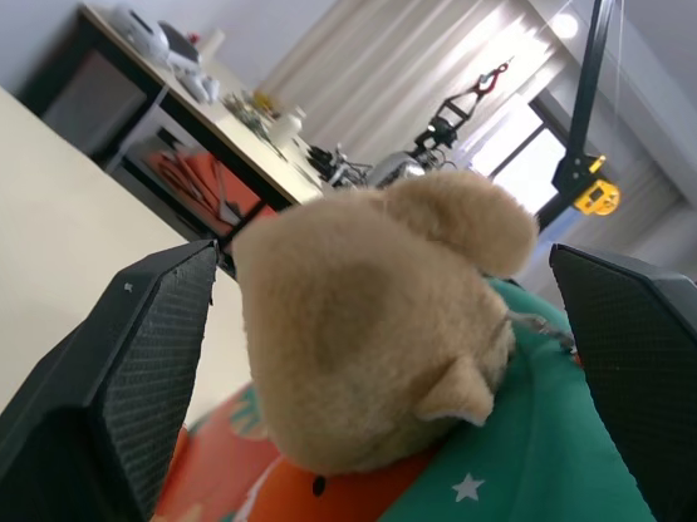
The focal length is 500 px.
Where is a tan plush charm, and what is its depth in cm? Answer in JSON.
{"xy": [379, 333], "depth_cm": 12.1}
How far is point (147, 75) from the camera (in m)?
1.113
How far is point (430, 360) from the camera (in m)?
0.124
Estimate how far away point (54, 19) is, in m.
0.952
